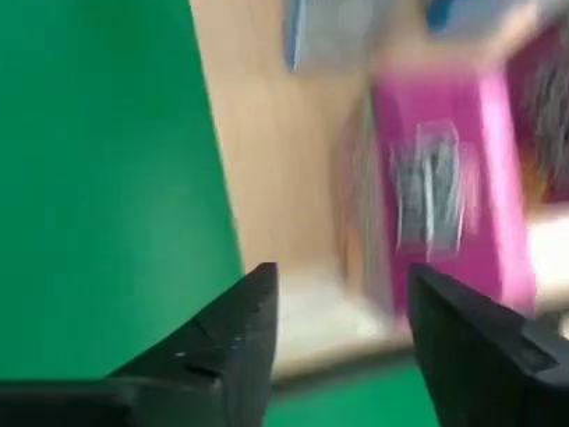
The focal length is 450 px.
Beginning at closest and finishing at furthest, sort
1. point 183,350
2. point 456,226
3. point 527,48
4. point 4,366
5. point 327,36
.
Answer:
point 183,350, point 456,226, point 527,48, point 327,36, point 4,366

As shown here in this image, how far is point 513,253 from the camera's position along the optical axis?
0.136m

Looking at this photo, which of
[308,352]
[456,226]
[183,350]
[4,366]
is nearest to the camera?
[183,350]

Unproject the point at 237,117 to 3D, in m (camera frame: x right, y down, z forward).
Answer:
(-0.025, -0.053, 0.252)

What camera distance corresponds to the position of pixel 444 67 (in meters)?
0.255

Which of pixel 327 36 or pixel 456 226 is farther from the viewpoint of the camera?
pixel 327 36

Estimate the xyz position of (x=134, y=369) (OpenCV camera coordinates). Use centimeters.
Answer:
(-2.0, 2.1, 6.2)

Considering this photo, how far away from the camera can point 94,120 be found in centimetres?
39.8

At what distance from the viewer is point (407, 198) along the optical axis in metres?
0.141

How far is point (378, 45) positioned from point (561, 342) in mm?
223

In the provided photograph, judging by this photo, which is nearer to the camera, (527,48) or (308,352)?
(527,48)

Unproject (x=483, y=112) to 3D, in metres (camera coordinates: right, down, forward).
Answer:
(0.061, -0.031, 0.135)

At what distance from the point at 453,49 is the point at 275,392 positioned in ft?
0.717

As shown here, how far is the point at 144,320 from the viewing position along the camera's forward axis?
0.387 meters

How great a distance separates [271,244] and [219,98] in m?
0.086

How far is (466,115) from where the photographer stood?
13.6 centimetres

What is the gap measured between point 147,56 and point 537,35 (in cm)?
33.1

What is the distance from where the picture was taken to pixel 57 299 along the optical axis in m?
0.387

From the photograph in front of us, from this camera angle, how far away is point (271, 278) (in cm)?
9.6

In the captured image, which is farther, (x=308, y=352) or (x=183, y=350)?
(x=308, y=352)

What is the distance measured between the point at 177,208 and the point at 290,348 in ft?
0.632

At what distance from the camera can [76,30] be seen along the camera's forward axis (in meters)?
0.403

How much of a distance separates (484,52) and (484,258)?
0.171 metres
